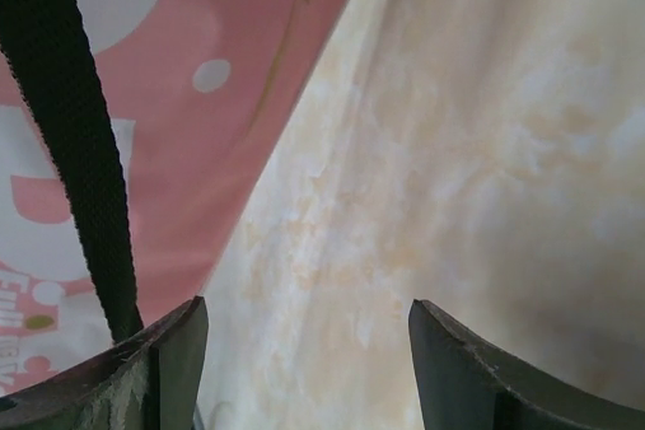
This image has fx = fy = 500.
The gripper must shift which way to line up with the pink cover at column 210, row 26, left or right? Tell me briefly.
From what I can see, left.
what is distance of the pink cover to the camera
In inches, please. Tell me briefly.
Estimated at 6.4 in.
